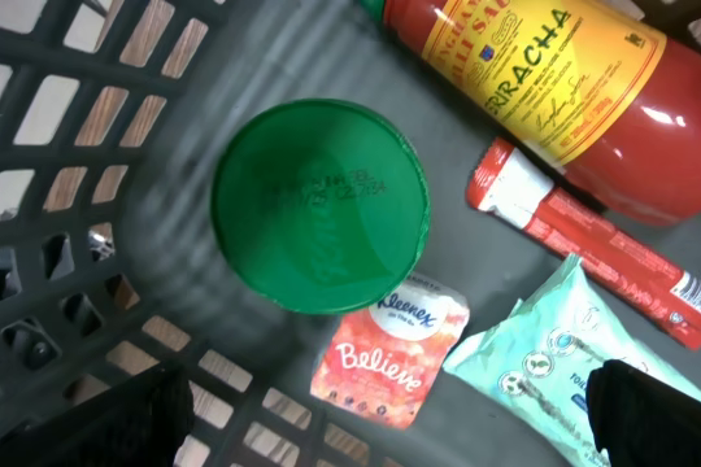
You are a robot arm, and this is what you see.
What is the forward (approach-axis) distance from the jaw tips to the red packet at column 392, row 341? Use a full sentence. The along-axis distance from the fingertips to the red packet at column 392, row 341 works out to 3.4 in.
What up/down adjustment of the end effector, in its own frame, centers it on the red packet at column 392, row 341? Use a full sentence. The gripper's vertical error to the red packet at column 392, row 341, expressed in its own frame, is 2.4 in down.
